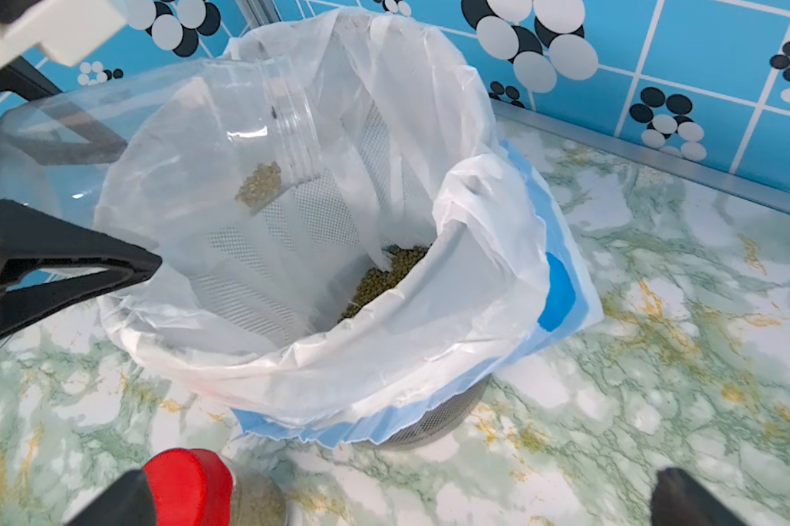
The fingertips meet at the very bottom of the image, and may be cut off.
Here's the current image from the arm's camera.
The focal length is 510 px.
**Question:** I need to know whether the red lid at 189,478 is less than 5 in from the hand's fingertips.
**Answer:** No.

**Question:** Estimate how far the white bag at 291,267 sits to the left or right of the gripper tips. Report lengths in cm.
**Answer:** left: 9.0

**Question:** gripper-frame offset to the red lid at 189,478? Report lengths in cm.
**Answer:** left: 13.9, down: 22.5, forward: 17.2

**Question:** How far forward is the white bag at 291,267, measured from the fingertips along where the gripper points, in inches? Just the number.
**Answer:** 12.8

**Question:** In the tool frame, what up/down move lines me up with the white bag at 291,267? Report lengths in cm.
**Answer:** down: 16.4

